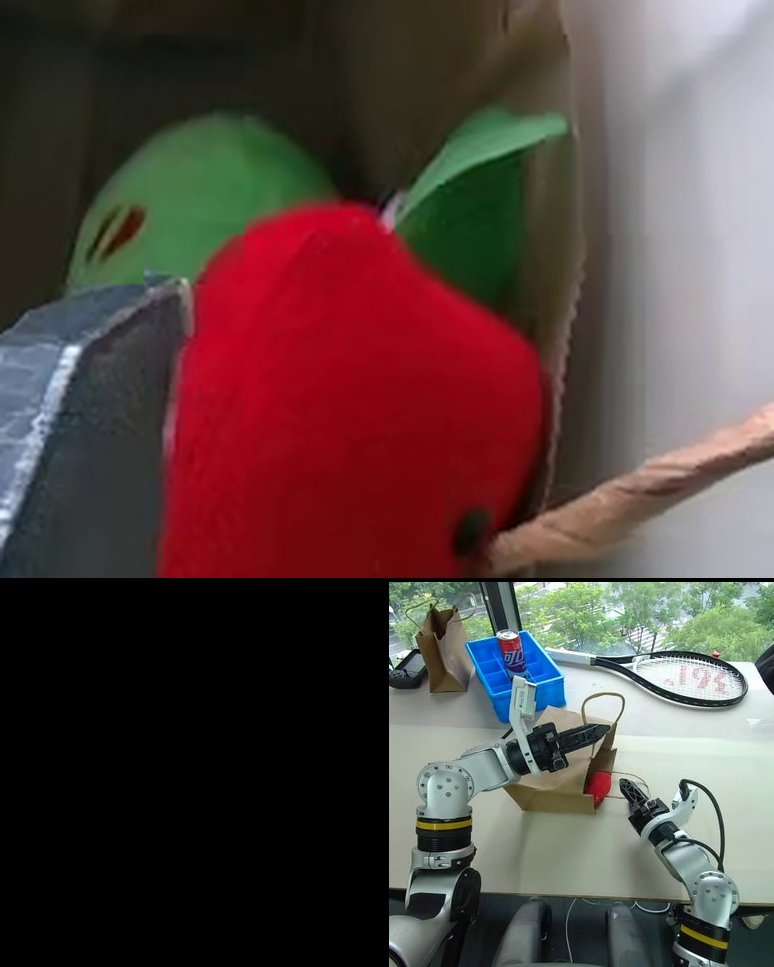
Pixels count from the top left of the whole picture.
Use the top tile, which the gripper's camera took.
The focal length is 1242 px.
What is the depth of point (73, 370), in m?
0.076
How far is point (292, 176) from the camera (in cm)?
22.2
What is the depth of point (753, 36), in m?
0.165
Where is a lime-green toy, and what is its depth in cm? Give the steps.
Location: (196, 204)
Edges: (71, 265), (292, 140)
Apparent span = √((292 - 71)² + (265 - 140)²) = 254 px
Physical span ≈ 4.7 cm
Distance from the camera = focal length · physical span / apparent span = 1242 · 4.7 / 254 = 23.0 cm
